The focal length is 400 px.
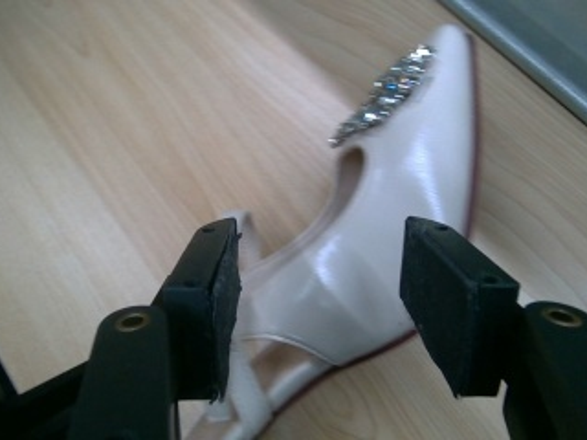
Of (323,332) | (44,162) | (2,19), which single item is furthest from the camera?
(2,19)

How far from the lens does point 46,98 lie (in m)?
0.230

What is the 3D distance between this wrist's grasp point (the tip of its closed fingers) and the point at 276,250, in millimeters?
89

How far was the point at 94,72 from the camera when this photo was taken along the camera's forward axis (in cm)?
23.4

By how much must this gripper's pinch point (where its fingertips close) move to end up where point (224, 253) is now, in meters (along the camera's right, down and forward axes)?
(-0.022, 0.001, -0.029)

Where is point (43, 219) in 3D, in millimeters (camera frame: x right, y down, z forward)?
(-133, -1, 209)

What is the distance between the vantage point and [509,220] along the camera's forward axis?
0.199 meters

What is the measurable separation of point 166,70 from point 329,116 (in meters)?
0.100

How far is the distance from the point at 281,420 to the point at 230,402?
6.4cm

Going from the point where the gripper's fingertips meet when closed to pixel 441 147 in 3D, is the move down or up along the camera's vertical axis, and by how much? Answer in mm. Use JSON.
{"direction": "up", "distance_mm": 31}

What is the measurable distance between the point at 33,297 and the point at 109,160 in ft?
0.264

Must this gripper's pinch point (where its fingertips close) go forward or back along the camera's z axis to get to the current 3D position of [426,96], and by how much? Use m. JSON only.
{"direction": "forward", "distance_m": 0.031}

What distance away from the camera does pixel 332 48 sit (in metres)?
0.232

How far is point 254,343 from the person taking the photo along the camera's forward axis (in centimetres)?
13.0

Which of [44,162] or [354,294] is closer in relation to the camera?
[354,294]

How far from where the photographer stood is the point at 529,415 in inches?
2.46

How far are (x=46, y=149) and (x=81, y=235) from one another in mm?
57

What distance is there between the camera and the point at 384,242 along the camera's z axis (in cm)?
12.9

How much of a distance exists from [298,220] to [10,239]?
0.152 m

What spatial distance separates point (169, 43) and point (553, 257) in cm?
24.0

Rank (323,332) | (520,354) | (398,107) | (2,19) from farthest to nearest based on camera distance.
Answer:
(2,19) > (398,107) > (323,332) > (520,354)

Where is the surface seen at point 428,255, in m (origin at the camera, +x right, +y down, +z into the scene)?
(0.028, 0.007, 0.084)

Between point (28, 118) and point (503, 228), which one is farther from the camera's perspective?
point (28, 118)

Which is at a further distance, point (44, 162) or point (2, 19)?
point (2, 19)

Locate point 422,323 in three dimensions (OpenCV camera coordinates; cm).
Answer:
(2.8, 2.3, 8.8)

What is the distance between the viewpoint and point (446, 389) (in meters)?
0.179

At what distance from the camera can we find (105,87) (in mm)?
231
